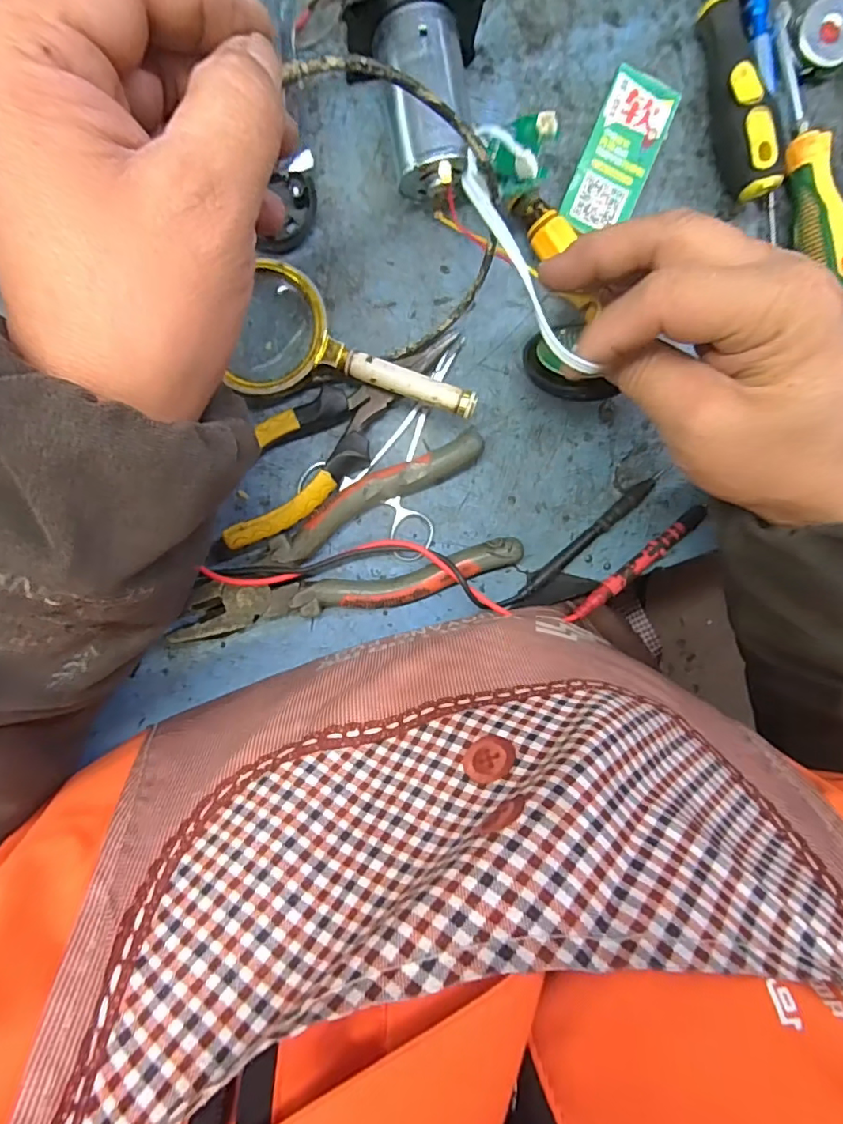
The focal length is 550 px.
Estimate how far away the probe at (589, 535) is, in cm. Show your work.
Edges: (511, 606), (654, 478)
Physical size ≈ 11.1 cm
Apparent size = √((654 − 511)² + (606 − 478)²) = 192 px
Distance from the camera = focal length × physical size ÷ apparent size = 550 × 11.1 ÷ 192 = 31.8 cm
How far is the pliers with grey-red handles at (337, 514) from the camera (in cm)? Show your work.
Edges: (170, 641), (479, 435)
Physical size ≈ 20.3 cm
Apparent size = √((479 − 170)² + (641 − 435)²) = 371 px
Distance from the camera = focal length × physical size ÷ apparent size = 550 × 20.3 ÷ 371 = 30.1 cm
